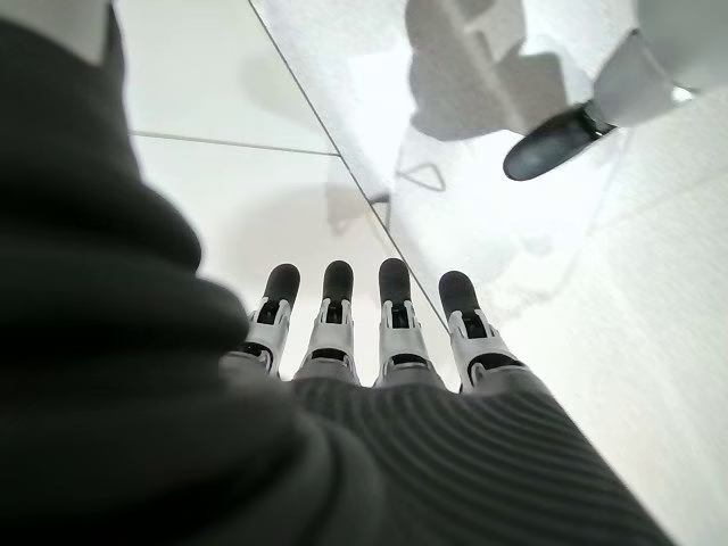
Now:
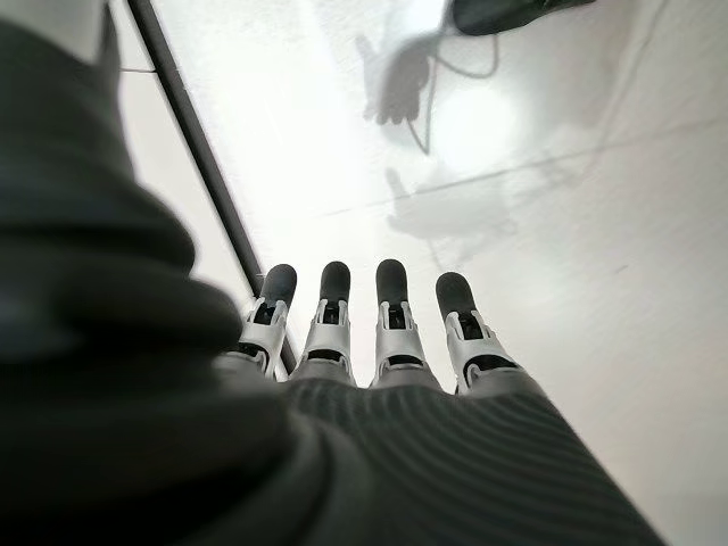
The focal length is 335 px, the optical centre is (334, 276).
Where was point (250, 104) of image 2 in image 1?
[423, 187]
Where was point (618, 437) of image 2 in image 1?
out of view
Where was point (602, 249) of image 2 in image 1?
out of view
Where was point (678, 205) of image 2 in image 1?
out of view
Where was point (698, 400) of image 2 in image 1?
out of view
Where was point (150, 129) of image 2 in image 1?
[356, 227]
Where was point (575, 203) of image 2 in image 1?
out of view
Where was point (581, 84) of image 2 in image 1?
out of view
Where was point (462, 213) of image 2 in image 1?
[712, 245]
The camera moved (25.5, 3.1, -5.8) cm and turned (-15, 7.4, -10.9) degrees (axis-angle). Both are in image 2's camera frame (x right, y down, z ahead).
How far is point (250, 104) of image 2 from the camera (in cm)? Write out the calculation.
Same point in image 1: (423, 187)
Lens distortion: small
With the camera's turn undone = (423, 187) rotated by (15, -7.4, 10.9) degrees = (410, 105)
Parallax in x = 410 - 250 = 160 px
Pixels from centre = 410 - 334 = 76 px
Depth = (focal length * move right - pixels from centre * move ahead) / parallax = (335 * 25.5 - 76 * (-5.8)) / 160 = (8542.5 - (-440.8)) / 160 = 8983.3 / 160 = 56.1 cm
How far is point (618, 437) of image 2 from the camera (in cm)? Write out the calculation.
Same point in image 1: out of view, so can't triangulate
Estimated depth ~ 64.4 cm
